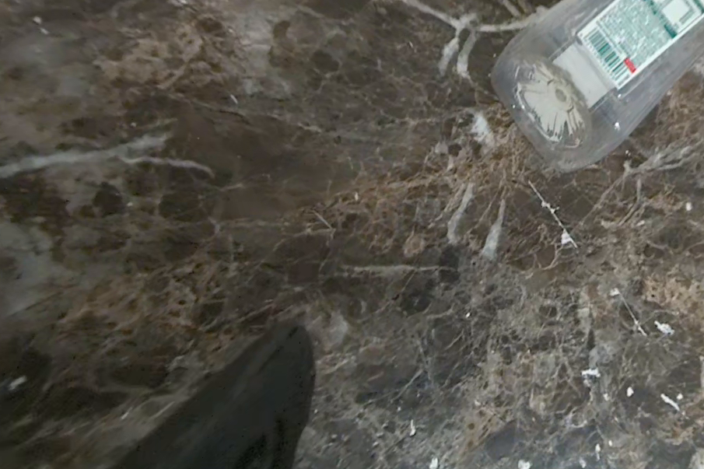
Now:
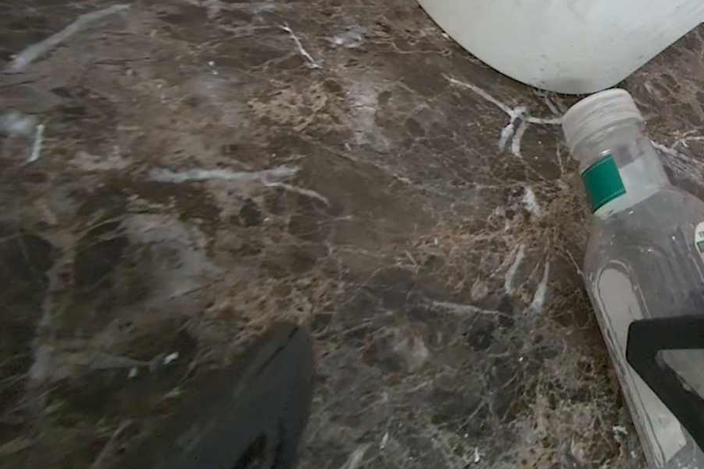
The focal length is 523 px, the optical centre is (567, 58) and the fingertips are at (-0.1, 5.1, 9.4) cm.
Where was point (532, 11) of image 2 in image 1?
out of view
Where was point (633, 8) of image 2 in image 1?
out of view
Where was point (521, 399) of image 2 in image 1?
[468, 359]
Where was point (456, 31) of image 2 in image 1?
out of view
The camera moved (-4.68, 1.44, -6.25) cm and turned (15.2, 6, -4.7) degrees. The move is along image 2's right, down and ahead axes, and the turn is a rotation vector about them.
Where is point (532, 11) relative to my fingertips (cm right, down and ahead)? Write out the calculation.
Match in image 1: out of view, so can't triangulate
Depth ≈ 26.8 cm
Right of the camera = (x − centre x) × depth ÷ focal length = (532 − 567) × 26.8 ÷ 523 = -1.8 cm
Down from the camera = (y − centre y) × depth ÷ focal length = (11 − 58) × 26.8 ÷ 523 = -2.4 cm
From the fingertips = (right, down, depth) − fingertips = (-1.8, -2.4, 26.8) − (-0.1, 5.1, 9.4) = (-1.7, -7.5, 17.4) cm
Between the fingers? no
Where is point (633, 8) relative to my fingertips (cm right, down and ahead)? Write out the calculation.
Match in image 1: out of view, so can't triangulate
Depth ≈ 26.2 cm
Right of the camera = (x − centre x) × depth ÷ focal length = (633 − 567) × 26.2 ÷ 523 = 3.3 cm
Down from the camera = (y − centre y) × depth ÷ focal length = (8 − 58) × 26.2 ÷ 523 = -2.5 cm
From the fingertips = (right, down, depth) − fingertips = (3.3, -2.5, 26.2) − (-0.1, 5.1, 9.4) = (3.4, -7.6, 16.8) cm
Between the fingers? no
